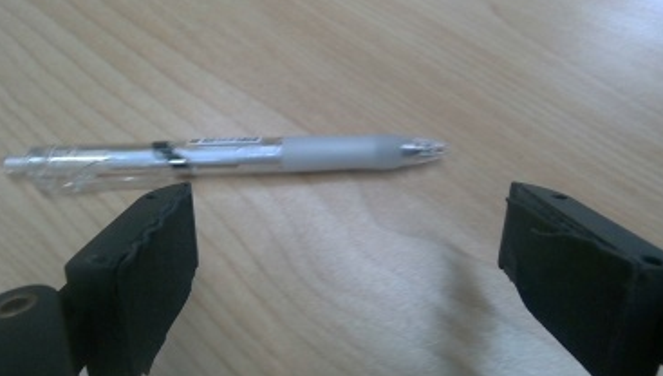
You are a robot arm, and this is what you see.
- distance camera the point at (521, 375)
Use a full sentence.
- From the lens, the point at (521, 375) is about 10.7 cm away.
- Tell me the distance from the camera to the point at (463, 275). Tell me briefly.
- The scene depth at the point at (463, 275) is 11.9 cm.
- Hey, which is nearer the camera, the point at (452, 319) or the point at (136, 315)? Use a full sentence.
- Between the point at (136, 315) and the point at (452, 319), the nearer to the camera turns out to be the point at (136, 315).
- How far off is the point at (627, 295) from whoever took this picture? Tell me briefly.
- The point at (627, 295) is at a depth of 6.3 cm.
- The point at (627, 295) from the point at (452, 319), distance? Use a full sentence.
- From the point at (627, 295) to the point at (452, 319) it is 5.6 cm.
